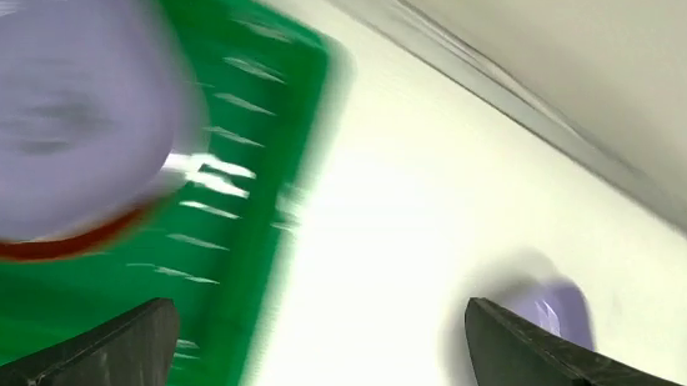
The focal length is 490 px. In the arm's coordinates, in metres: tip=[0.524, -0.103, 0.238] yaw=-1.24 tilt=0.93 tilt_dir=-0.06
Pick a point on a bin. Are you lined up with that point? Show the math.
Bin: pixel (248, 262)
Going straight down, the gripper lands at: (191, 264)
Gap right in the image ≈ 0.032 m
Gap up in the image ≈ 0.002 m
Image right, in the arm's axes = (cos(yaw), sin(yaw)) = (cos(-1.24), sin(-1.24)) = (0.325, -0.946)
Image up, in the arm's axes = (-sin(yaw), cos(yaw)) = (0.946, 0.325)
Move = gap right × image right + gap up × image up = 0.032 × (0.325, -0.946) + 0.002 × (0.946, 0.325) = (0.012, -0.030) m
Goal = tip + move = (0.524, -0.103) + (0.012, -0.030) = (0.536, -0.133) m
Distance to move = √(0.012² + (-0.030)²) = 0.032 m
Lined up (within 0.02 m)? 0.032 ≥ 0.02, so no
